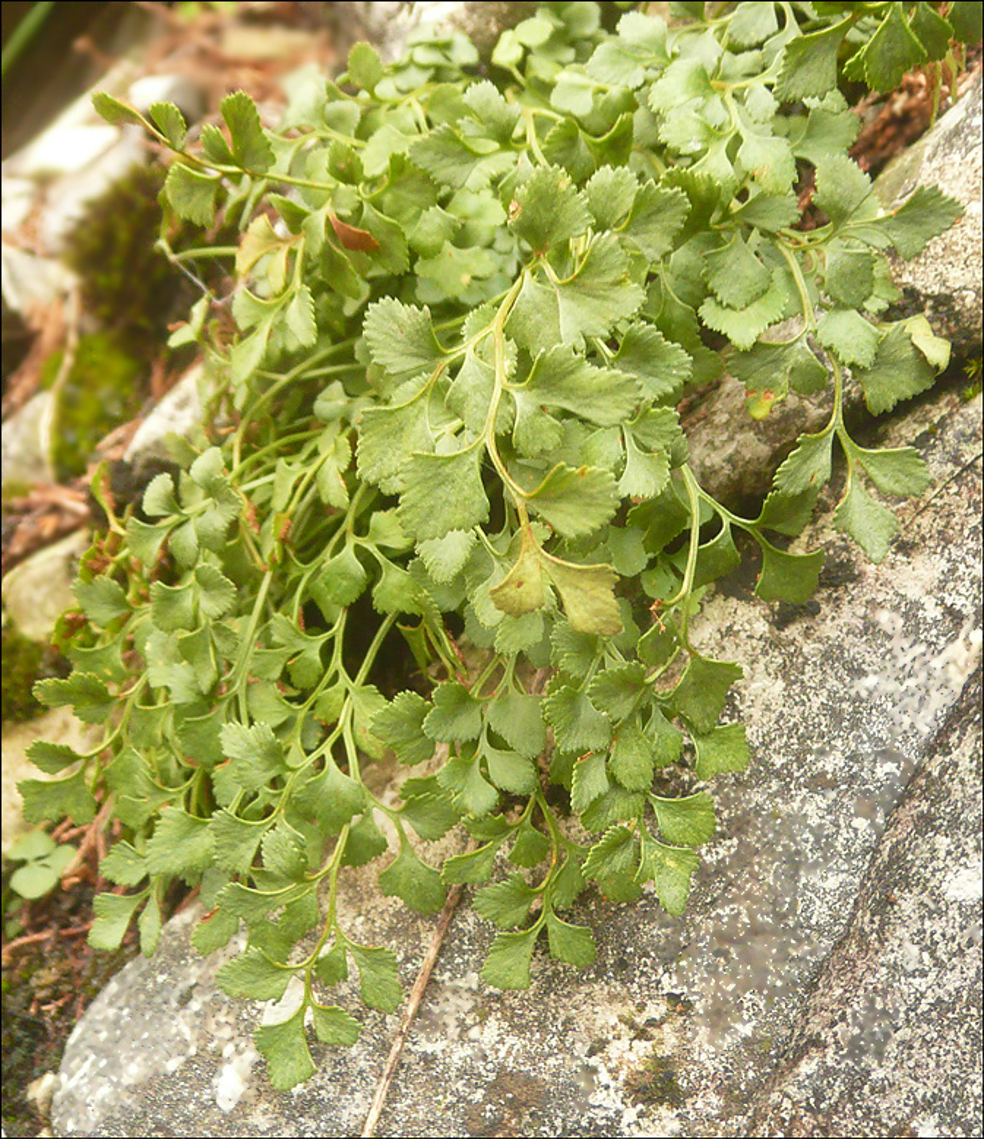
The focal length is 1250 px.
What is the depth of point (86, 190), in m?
0.158
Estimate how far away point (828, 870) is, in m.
0.109
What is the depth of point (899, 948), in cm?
11.3
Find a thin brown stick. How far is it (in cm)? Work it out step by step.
Pixel: (410, 1012)
Endpoints: (363, 1138), (468, 848)
Apparent size = sqrt((468 - 363)^2 + (1138 - 848)^2) = 308 px
Actual size: about 2.8 cm
Depth = focal length * actual size / apparent size = 1250 * 2.8 / 308 = 11.4 cm
